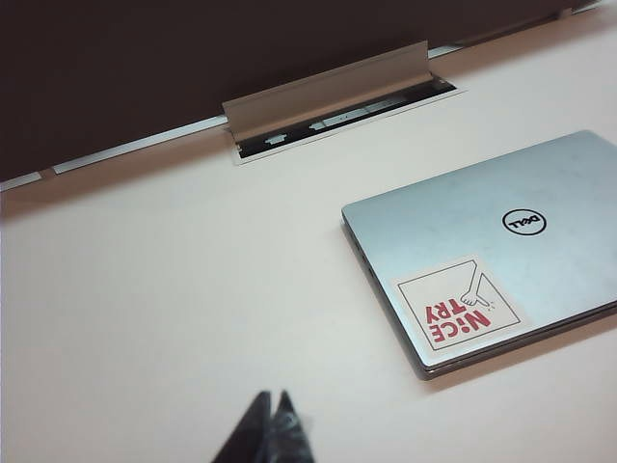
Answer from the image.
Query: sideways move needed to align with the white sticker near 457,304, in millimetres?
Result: Right by 130 mm
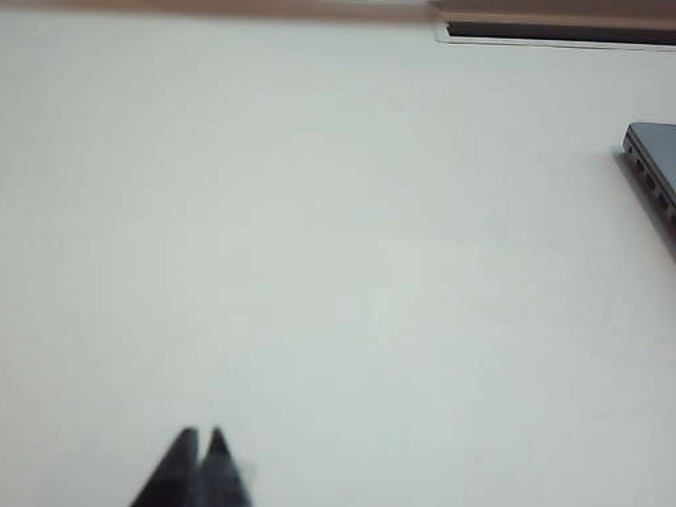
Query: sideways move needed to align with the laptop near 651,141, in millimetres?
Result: Right by 260 mm
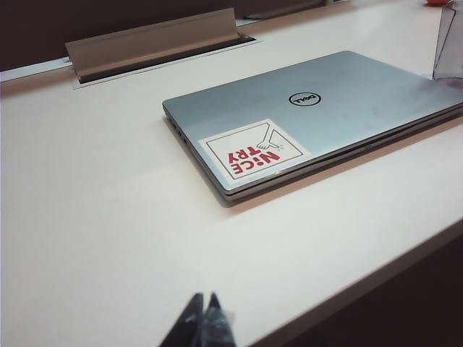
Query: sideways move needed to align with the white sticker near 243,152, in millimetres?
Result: Right by 13 mm
